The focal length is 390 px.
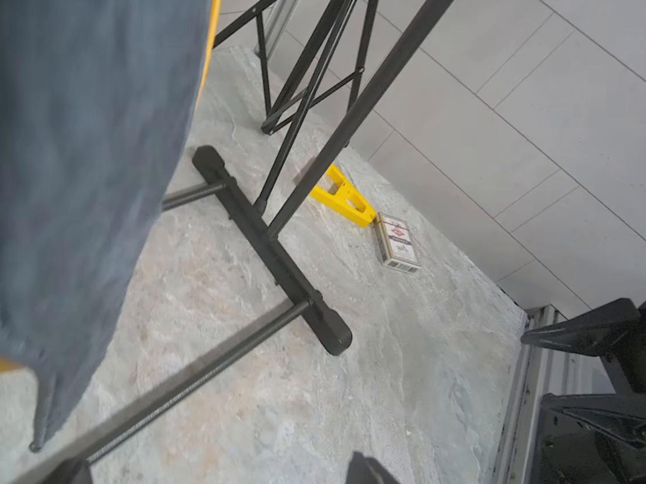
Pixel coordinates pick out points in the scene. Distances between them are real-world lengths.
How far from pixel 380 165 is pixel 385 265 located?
285mm

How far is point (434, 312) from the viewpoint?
0.649 m

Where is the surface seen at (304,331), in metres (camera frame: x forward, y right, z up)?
(0.477, -0.027, -0.103)

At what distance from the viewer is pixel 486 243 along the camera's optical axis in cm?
84.1

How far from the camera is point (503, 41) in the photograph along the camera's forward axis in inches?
27.60

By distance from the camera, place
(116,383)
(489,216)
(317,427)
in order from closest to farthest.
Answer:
(116,383), (317,427), (489,216)

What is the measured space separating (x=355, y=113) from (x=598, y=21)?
0.462 m

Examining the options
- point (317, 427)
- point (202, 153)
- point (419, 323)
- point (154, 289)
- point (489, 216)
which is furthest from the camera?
point (489, 216)

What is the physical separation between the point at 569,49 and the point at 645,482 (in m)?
0.525

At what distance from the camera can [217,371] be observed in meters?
0.374

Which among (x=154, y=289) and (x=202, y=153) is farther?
(x=202, y=153)

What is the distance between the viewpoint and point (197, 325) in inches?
15.48

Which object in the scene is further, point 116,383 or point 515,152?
point 515,152

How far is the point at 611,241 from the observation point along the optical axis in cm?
76.0

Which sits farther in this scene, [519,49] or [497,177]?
[497,177]

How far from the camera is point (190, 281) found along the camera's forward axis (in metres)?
0.417

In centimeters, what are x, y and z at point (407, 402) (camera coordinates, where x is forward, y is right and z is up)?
(51.5, 9.6, -18.6)

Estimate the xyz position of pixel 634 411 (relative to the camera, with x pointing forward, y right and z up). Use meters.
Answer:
(0.370, 0.231, -0.124)

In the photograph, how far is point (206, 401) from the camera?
1.173ft

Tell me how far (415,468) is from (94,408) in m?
0.356

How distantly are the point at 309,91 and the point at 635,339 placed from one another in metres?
0.383

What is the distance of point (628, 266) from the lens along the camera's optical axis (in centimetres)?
76.7

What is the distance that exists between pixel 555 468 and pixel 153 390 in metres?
0.510
